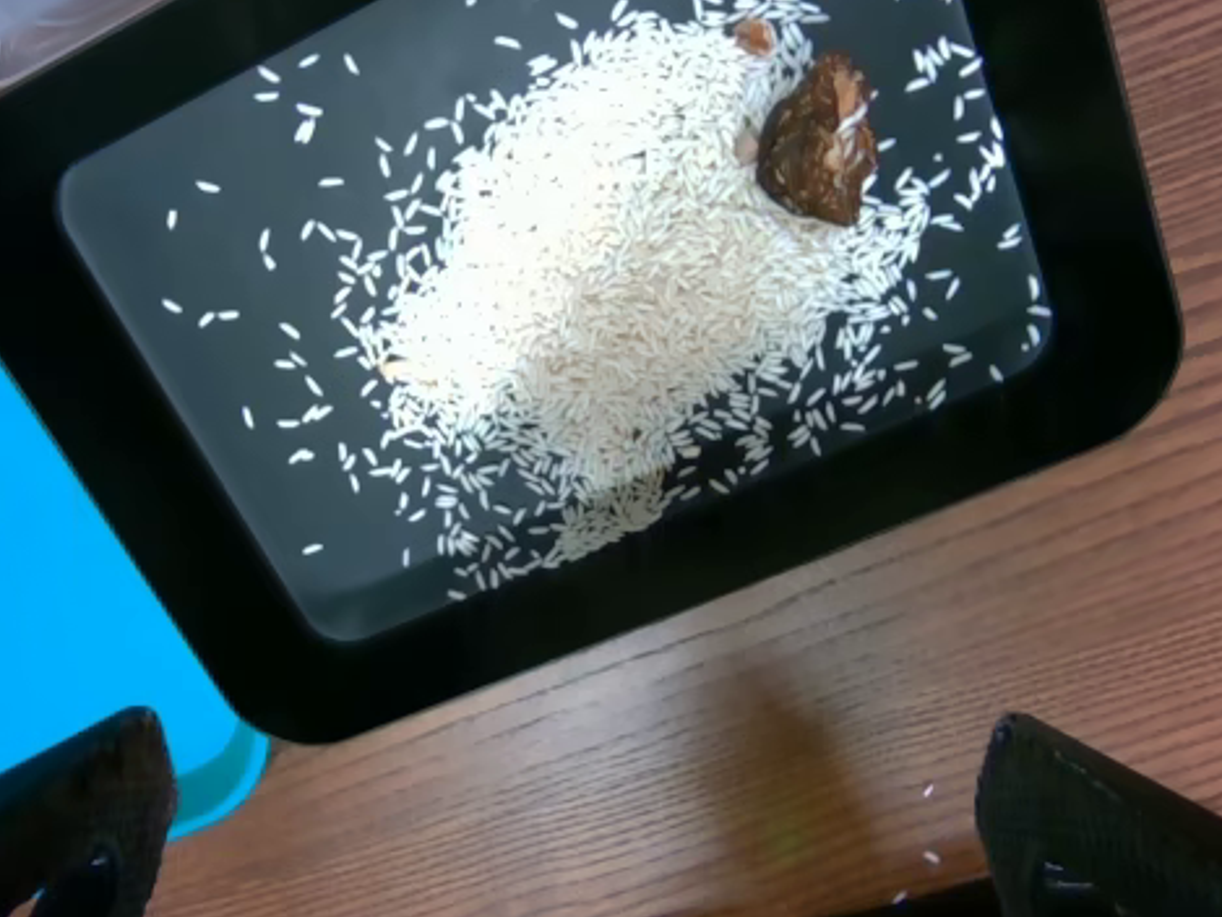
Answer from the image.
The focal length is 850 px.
Any idea how wide the small brown food scrap seen at x=819, y=152 is? Roughly is fine. Answer in a sentence.
The span of the small brown food scrap seen at x=819, y=152 from edge to edge is 1 inch.
Which is nearer to us in this shot, the black tray seen at x=308, y=683 or the small brown food scrap seen at x=819, y=152? Answer in a sentence.
Comparing the black tray seen at x=308, y=683 with the small brown food scrap seen at x=819, y=152, the nearer to the camera is the small brown food scrap.
What's the spatial distance between the black tray seen at x=308, y=683 and the small brown food scrap seen at x=819, y=152? Roughly is fine. Answer in a sentence.
The segment joining the black tray seen at x=308, y=683 and the small brown food scrap seen at x=819, y=152 has a length of 8 inches.
